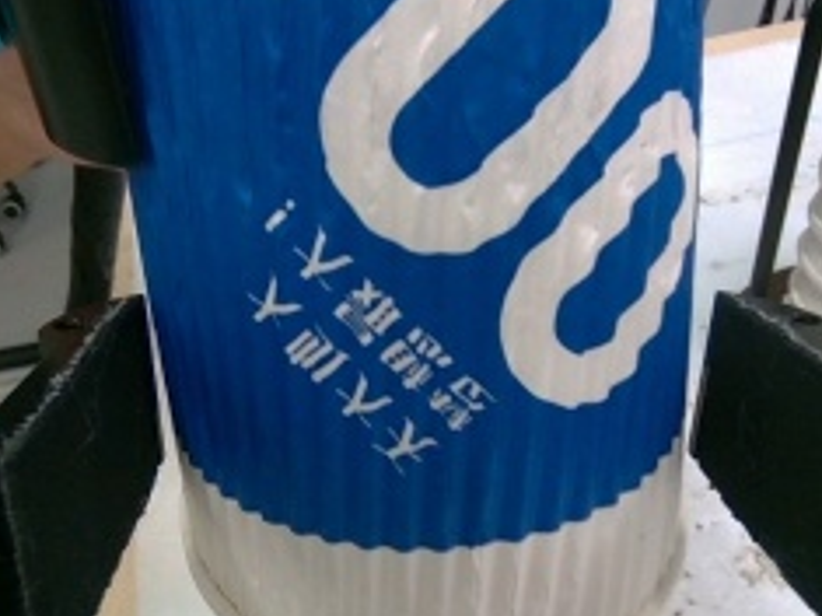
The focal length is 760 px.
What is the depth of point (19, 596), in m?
0.07
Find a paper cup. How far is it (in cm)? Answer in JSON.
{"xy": [414, 180], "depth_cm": 8.1}
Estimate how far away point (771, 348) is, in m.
0.09
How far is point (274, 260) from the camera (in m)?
0.09
